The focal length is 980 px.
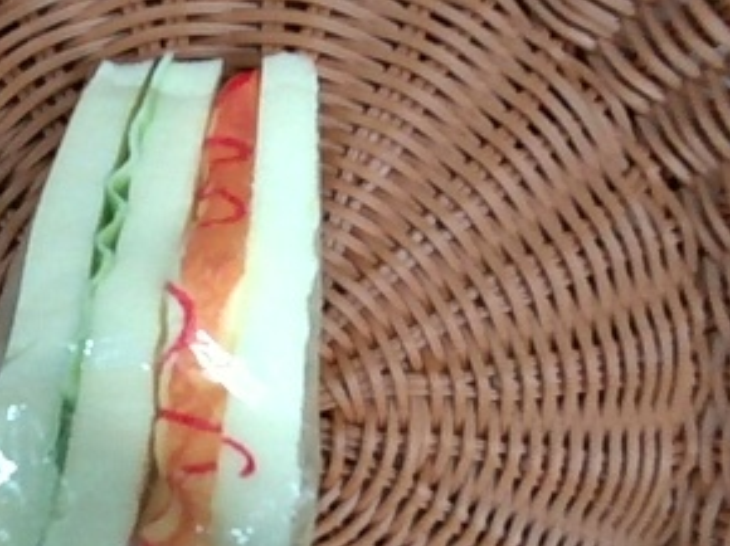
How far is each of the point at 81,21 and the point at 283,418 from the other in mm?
106

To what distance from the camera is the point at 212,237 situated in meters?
0.17

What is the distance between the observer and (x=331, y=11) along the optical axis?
214 mm

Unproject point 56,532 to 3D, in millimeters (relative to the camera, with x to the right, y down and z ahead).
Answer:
(-45, 38, 137)

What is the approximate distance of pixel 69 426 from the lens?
0.478ft

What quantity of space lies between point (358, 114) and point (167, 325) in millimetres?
80

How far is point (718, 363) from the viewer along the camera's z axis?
0.24 m

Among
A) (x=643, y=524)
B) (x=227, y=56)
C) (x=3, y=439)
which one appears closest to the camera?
(x=3, y=439)

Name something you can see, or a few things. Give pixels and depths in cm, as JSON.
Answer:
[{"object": "wicker basket", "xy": [612, 44], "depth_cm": 21.7}]

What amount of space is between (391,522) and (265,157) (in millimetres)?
99

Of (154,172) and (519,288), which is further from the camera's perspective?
(519,288)

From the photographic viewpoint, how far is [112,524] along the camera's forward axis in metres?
0.14

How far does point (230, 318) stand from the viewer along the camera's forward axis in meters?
0.16

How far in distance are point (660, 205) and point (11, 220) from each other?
0.15 metres

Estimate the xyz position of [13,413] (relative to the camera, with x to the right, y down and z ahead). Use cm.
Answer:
(-5.5, 2.2, 14.6)

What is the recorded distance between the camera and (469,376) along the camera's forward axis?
228 millimetres

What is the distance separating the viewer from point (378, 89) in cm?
21.9

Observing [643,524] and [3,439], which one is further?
[643,524]
